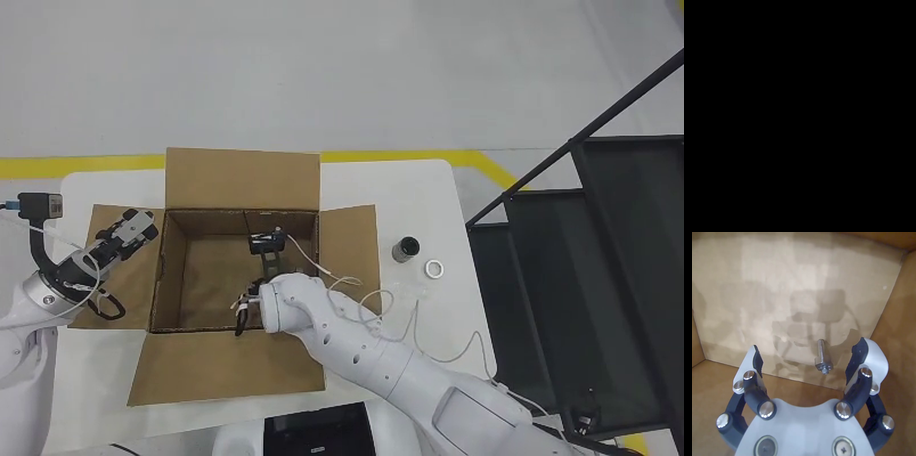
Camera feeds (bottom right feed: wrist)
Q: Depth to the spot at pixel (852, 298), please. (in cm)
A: Approximately 12.0 centimetres.
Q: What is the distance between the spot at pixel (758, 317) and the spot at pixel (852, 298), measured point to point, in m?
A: Approximately 0.134 metres.
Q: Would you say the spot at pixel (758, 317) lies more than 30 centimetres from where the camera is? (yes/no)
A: No.
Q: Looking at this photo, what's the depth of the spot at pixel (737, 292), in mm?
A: Approximately 138 millimetres.
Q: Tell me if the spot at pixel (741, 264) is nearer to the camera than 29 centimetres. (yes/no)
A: Yes.
